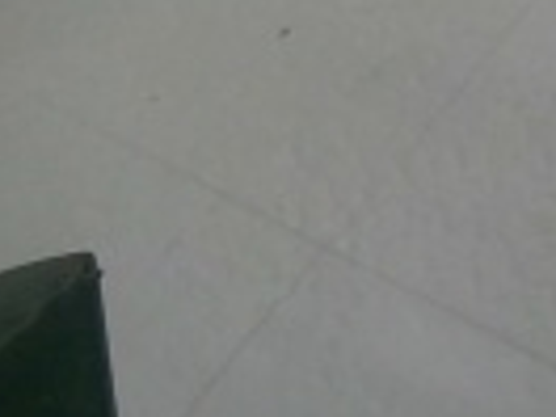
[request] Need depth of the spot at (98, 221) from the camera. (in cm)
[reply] ~20.9 centimeters
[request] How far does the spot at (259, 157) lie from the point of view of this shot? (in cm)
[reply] ~20.5 centimeters
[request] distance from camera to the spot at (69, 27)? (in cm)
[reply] ~25.5 centimeters
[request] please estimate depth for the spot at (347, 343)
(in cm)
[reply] ~16.9 centimeters
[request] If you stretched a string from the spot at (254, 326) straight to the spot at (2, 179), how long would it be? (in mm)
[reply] ~81 millimeters
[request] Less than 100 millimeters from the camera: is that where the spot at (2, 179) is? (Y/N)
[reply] N
